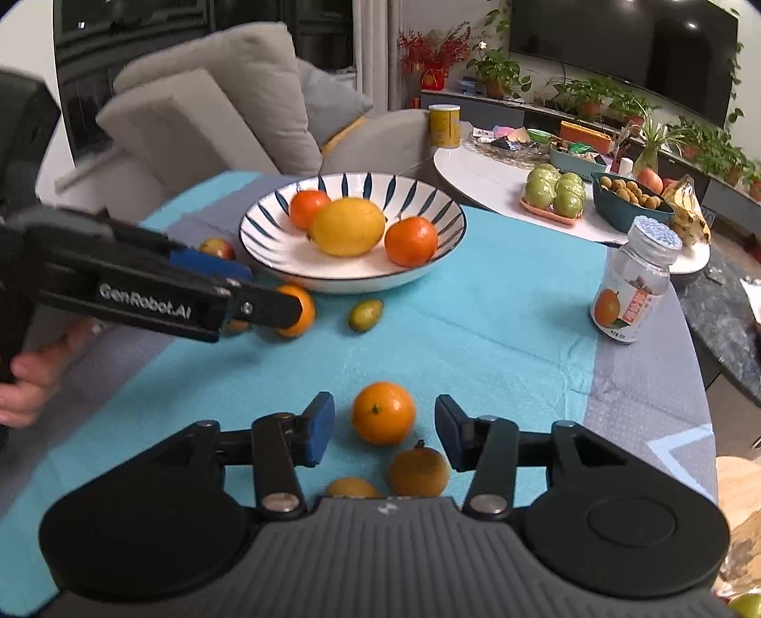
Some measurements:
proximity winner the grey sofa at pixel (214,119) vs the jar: jar
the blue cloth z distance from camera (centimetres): 23.3
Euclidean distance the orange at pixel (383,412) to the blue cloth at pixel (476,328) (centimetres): 12.2
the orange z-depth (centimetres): 13.3
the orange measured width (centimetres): 2.6
